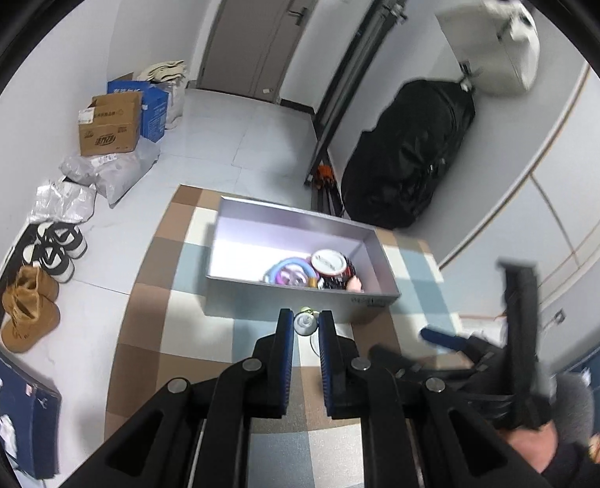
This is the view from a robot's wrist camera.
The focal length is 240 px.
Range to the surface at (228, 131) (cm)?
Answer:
140.0
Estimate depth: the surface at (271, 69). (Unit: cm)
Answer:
187.4
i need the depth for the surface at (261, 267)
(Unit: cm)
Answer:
26.5
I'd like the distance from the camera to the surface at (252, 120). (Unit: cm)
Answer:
165.5
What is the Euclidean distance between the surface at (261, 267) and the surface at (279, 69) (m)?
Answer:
2.348
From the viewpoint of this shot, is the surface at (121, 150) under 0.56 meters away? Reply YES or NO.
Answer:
NO
